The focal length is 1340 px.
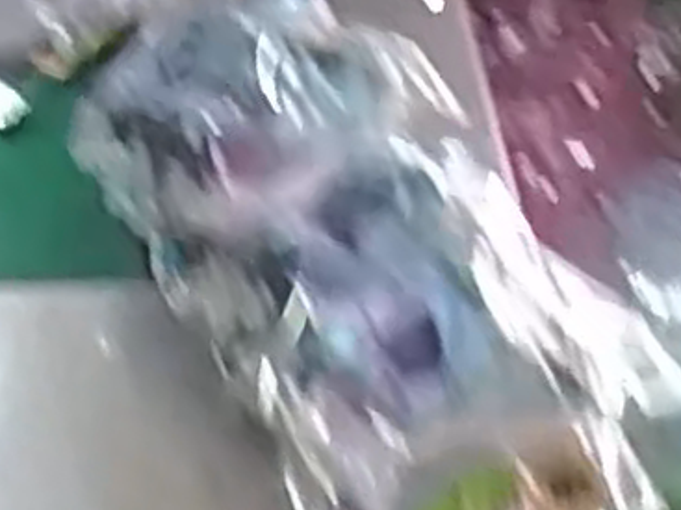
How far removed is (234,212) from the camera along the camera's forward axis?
733 millimetres

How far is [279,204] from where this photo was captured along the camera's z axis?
74.0cm

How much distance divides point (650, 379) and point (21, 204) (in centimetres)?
46.8

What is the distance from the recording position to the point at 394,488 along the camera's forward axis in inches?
26.01

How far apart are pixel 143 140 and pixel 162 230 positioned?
76mm

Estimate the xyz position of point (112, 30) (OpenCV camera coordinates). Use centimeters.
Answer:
(-16.7, -16.6, 98.0)

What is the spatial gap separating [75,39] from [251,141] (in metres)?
0.291

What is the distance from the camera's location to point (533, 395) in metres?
0.727

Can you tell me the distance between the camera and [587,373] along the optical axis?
73.5cm

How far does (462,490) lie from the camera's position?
0.750m

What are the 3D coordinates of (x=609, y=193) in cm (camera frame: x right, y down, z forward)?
(25.7, -6.0, 139.4)

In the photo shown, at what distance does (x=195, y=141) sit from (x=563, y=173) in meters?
0.757

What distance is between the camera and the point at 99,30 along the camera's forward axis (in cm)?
97.7

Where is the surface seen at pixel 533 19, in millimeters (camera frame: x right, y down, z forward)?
(200, -252, 1498)

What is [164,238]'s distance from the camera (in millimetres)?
830

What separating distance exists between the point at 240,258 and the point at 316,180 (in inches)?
2.37

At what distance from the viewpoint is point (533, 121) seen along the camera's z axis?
144.6 cm

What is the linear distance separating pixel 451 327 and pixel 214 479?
201 millimetres
